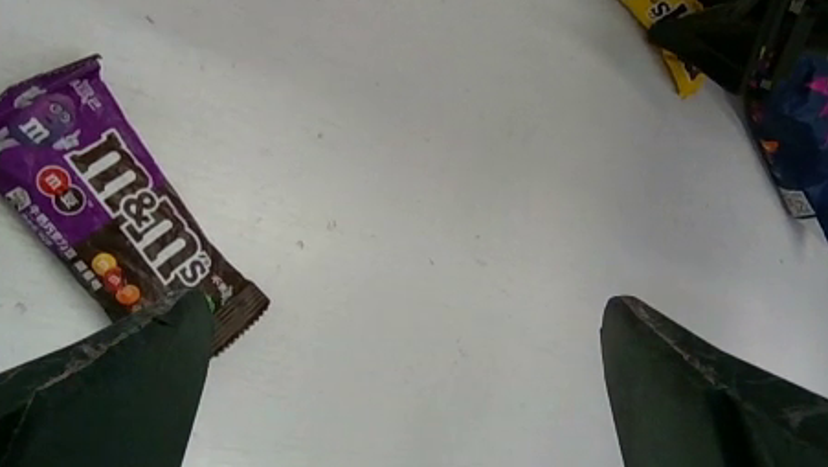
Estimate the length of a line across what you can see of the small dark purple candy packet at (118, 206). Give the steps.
Physical size ≈ 13.1 cm
Opposite edges: (14, 87), (233, 337)
Size in pixels = √((233 - 14)² + (337 - 87)²) = 332 px
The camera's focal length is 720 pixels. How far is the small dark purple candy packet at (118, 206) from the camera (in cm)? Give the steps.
Depth = focal length × physical size / size in pixels = 720 × 13.1 / 332 = 28.4 cm
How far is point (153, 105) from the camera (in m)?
0.312
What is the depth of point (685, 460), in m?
0.100
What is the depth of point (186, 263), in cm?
30.0
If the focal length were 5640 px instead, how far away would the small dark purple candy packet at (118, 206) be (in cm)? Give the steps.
Depth = focal length × physical size / size in pixels = 5640 × 13.1 / 332 = 222.5 cm
